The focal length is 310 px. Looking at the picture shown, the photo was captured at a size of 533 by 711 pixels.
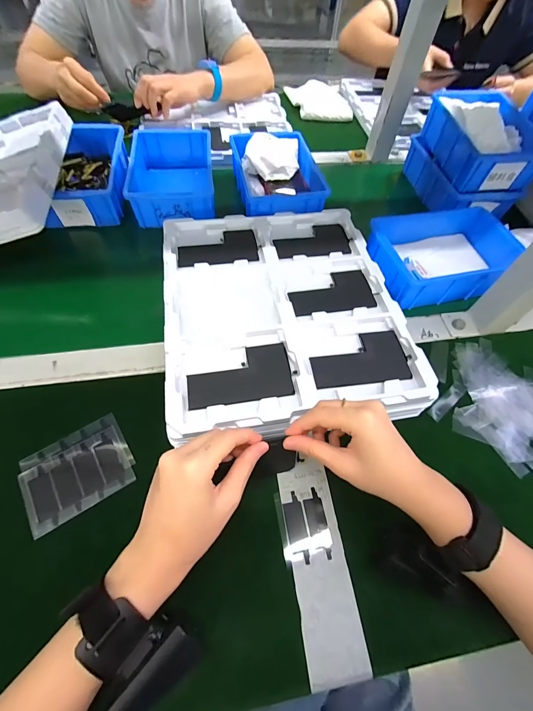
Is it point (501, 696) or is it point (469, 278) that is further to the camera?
point (501, 696)

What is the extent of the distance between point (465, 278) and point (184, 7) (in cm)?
89.1

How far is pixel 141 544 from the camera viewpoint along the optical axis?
0.228m

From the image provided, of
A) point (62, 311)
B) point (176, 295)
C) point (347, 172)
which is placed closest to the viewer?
point (176, 295)

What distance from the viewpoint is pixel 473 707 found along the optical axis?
0.731 m

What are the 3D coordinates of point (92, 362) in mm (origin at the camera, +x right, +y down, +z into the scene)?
(-206, 8, 367)

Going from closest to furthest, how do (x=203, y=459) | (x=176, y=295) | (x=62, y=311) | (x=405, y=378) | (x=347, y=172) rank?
(x=203, y=459) → (x=405, y=378) → (x=176, y=295) → (x=62, y=311) → (x=347, y=172)

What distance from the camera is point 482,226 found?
0.476 metres

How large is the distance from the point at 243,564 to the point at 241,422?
124 mm

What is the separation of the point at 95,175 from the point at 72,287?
0.692 feet

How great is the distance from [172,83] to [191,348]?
587mm

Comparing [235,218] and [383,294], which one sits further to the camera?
[235,218]

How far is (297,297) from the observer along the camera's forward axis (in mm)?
381

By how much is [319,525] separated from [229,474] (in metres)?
0.115

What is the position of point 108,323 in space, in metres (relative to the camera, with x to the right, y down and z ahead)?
(-0.281, -0.057, 0.554)

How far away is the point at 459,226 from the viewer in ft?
1.641

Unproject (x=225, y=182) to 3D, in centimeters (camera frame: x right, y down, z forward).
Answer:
(-8.3, -34.7, 62.3)

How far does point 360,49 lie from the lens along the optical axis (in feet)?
2.701

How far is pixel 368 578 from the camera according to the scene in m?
0.273

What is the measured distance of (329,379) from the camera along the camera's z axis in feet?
1.083

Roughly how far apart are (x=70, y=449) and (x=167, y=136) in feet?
1.773

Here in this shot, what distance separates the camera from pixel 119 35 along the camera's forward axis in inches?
28.89

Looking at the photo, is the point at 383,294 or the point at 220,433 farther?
the point at 383,294
